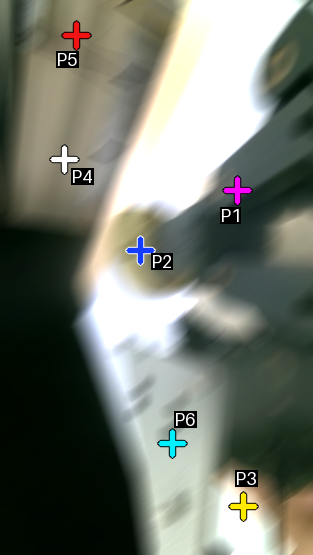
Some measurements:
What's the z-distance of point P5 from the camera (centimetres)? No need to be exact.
108
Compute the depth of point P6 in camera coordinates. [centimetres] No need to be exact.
9
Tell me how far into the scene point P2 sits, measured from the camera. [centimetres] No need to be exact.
10
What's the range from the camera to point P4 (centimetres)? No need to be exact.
138
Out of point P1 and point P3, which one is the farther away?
point P3
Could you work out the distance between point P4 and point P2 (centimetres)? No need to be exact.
147
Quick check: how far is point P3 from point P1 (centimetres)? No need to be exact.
31
